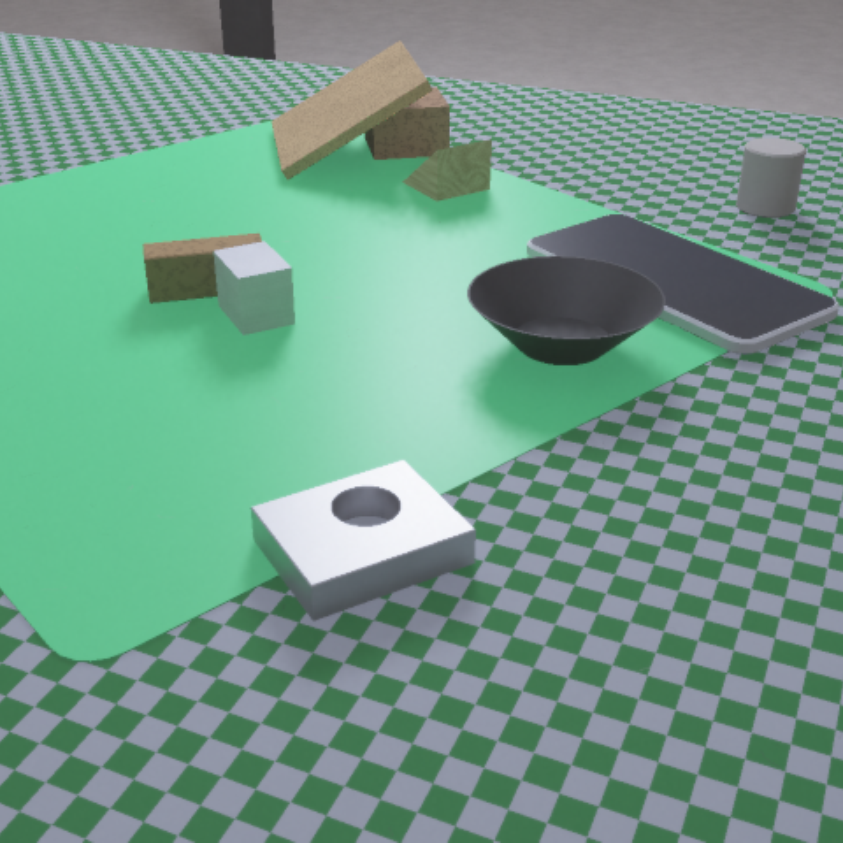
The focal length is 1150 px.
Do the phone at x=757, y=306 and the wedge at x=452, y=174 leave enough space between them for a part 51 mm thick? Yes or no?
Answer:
Yes.
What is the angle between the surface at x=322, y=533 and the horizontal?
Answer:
0°.
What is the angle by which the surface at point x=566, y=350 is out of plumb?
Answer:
43°.
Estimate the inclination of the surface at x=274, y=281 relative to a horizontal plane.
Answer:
89°.
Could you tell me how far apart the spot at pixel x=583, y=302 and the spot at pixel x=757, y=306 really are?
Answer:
86 mm.
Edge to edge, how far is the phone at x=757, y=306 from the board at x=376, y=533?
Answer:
192 mm.
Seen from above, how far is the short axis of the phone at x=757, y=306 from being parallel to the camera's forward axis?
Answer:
53°.
